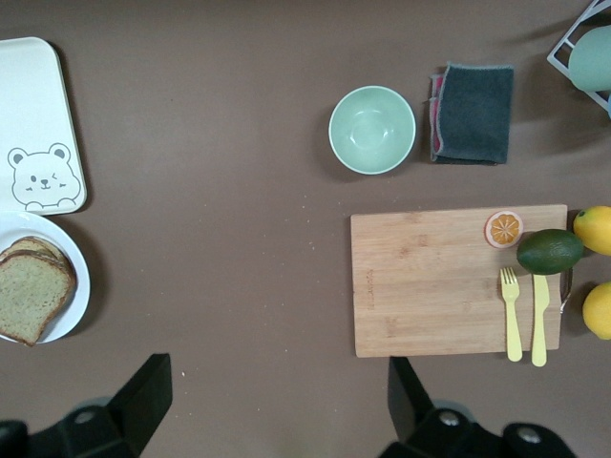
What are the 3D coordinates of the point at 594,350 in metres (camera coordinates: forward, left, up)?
(0.604, -0.472, -0.198)

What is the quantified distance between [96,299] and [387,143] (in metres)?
0.548

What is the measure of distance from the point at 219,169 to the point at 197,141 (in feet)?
0.179

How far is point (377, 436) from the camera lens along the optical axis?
2.127 feet

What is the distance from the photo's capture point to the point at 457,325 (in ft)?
1.954

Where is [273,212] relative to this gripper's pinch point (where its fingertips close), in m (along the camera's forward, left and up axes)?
(0.429, 0.044, 0.089)

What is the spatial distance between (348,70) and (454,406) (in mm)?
583

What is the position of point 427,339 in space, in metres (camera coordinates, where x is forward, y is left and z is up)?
(0.602, -0.195, -0.178)

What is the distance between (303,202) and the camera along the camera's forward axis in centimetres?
58.8

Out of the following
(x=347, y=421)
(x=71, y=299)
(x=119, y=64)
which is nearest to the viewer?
(x=119, y=64)

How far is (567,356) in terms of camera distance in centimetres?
60.7

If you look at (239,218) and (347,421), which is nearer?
(239,218)

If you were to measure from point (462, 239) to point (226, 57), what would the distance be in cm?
45.6

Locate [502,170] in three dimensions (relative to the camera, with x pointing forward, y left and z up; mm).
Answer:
(565, -300, 93)

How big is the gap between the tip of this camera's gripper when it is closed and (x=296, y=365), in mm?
501

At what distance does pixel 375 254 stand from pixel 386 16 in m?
0.354

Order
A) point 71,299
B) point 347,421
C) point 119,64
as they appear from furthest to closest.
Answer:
point 347,421
point 71,299
point 119,64

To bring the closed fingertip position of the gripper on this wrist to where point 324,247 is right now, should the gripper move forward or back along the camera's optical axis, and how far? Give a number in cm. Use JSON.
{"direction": "forward", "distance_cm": 43.4}

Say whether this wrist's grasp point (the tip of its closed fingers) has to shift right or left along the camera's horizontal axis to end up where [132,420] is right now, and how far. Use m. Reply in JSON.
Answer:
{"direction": "left", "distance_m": 0.045}

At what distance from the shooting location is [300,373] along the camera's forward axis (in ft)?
2.086

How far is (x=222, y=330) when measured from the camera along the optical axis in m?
0.630

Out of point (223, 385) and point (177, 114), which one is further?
point (223, 385)

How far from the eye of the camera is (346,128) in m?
0.545

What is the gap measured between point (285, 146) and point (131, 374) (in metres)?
0.485

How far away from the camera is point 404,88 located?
1.812 feet

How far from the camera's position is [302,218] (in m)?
0.592
